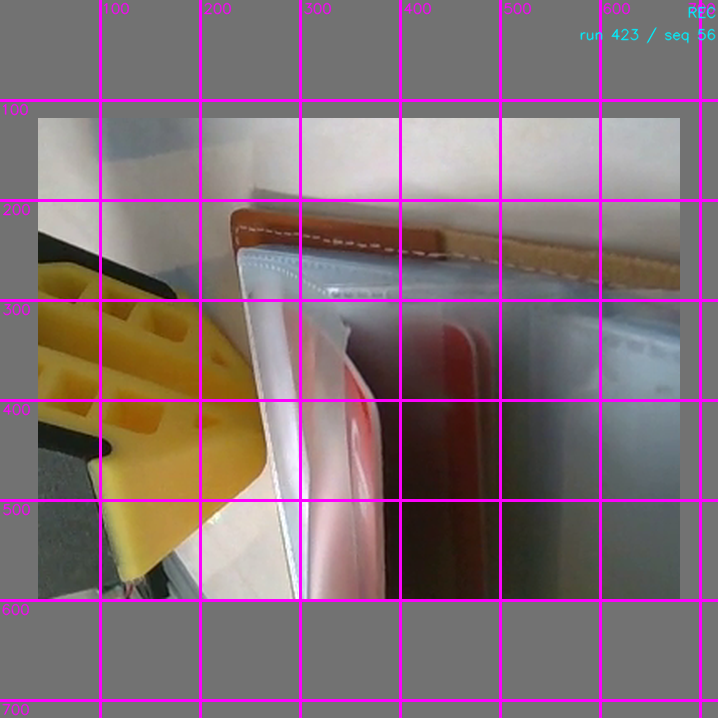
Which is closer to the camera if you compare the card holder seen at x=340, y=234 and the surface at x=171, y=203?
That's the card holder seen at x=340, y=234.

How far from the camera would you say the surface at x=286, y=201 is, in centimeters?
I'd estimate 12cm.

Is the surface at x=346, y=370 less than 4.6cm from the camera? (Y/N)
N

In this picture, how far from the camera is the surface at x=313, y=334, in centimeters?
10cm.

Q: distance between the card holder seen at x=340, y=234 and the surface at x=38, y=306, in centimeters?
7cm or so.

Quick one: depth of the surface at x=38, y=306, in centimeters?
Close to 14cm.

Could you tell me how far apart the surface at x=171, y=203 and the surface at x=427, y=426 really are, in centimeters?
I get 10cm.

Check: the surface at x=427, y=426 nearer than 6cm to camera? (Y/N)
N

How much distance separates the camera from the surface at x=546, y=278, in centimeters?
The depth is 7cm.

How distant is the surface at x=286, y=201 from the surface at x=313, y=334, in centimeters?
Around 3cm, point to point.

